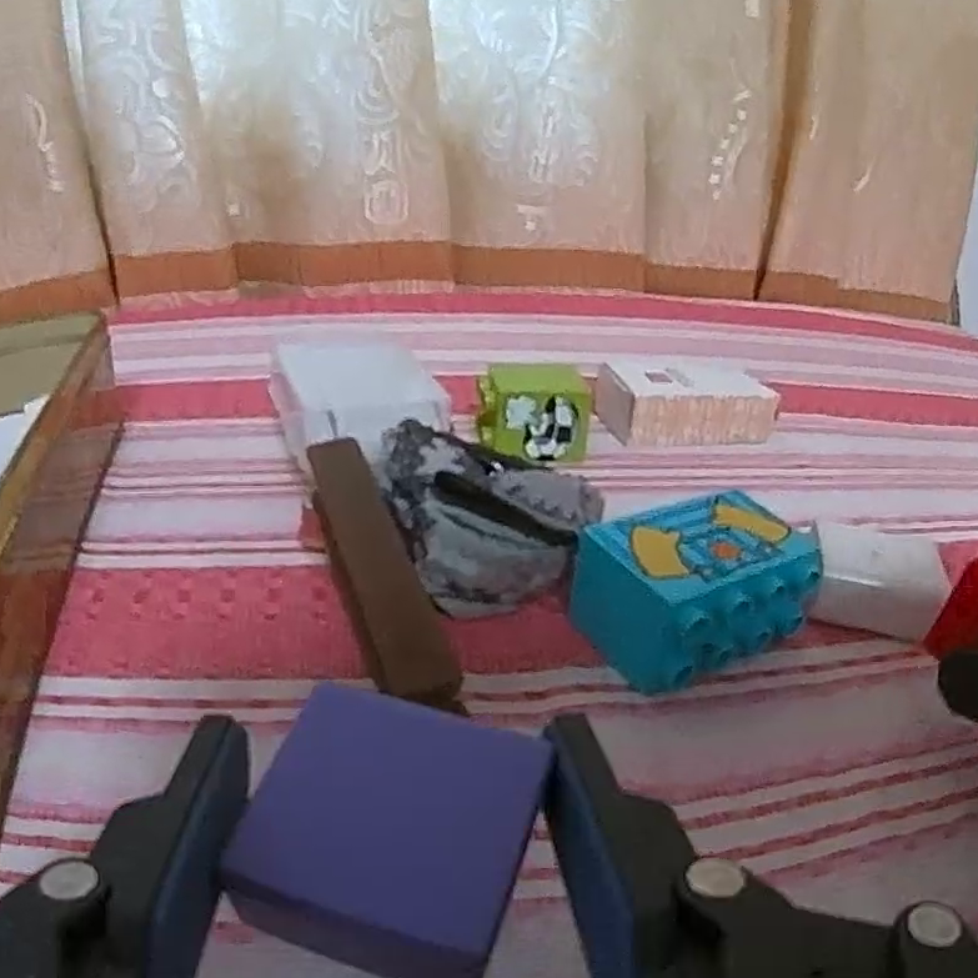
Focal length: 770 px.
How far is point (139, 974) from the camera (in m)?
0.067
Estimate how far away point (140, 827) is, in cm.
8.7
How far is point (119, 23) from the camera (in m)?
0.380
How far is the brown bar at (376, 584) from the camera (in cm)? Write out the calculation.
Actual size: about 2.0 cm
Edge pixels: (341, 597), (415, 571)
Size in the image = sqrt((415 - 341)^2 + (597 - 571)^2) = 78 px
Depth = focal length * actual size / size in the image = 770 * 2.0 / 78 = 19.7 cm
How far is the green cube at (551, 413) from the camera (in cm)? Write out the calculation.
Actual size: about 4.5 cm
Edge pixels: (479, 412), (591, 415)
Size in the image = sqrt((591 - 479)^2 + (415 - 412)^2) = 112 px
Depth = focal length * actual size / size in the image = 770 * 4.5 / 112 = 30.9 cm
